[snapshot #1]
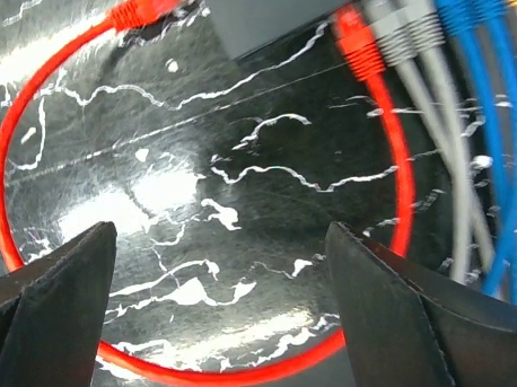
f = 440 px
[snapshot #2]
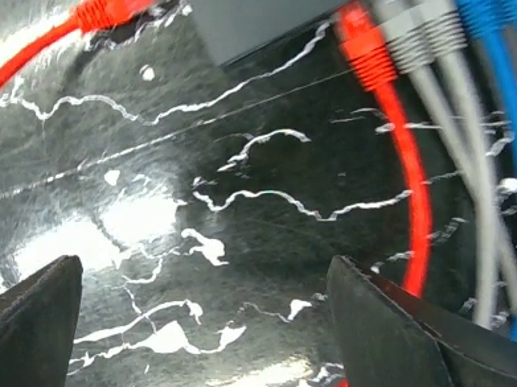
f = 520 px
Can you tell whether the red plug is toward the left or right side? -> Left
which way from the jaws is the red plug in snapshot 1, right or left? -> Left
